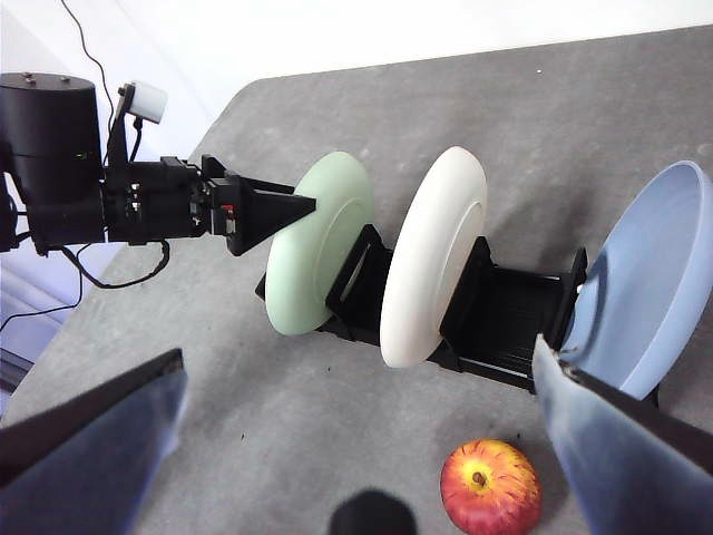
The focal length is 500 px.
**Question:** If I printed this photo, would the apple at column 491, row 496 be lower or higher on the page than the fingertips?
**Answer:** In the photo, the apple at column 491, row 496 appears lower than the fingertips.

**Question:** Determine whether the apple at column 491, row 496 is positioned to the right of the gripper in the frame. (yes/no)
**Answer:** yes

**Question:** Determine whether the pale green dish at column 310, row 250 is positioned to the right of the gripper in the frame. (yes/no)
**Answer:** no

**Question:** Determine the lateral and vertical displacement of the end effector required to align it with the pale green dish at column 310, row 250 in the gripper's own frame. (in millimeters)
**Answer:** Shift 49 millimeters left and 78 millimeters down.

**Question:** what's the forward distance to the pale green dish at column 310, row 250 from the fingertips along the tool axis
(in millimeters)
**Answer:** Looks like 310 millimeters.

